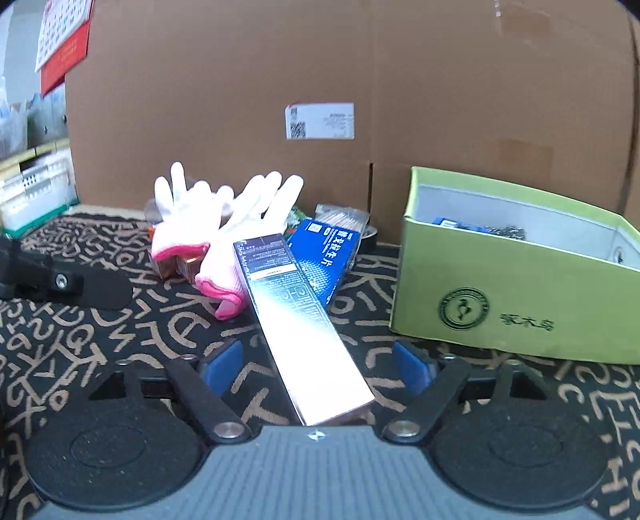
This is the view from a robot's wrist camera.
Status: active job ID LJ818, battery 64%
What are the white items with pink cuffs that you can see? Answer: They are a pair of work gloves.
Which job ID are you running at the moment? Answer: Job ID LJ818.
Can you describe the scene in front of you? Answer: I see a black cloth with a pale letter pattern, with white and pink gloves, a long shiny box, a blue package and a green box resting on it. A large sheet of brown cardboard stands behind them. The two black pads of my gripper are at the near edge of the view.
The spot at (x=139, y=59) is how far from the camera in cm? Answer: About 31.6 cm from the camera.
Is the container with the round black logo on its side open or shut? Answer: It is open.
Tell me which of the green box seen at (x=515, y=288) and the blue box seen at (x=326, y=252) sits nearer to the lens. Answer: I'd say the green box.
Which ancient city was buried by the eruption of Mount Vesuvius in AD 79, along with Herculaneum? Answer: Pompeii.
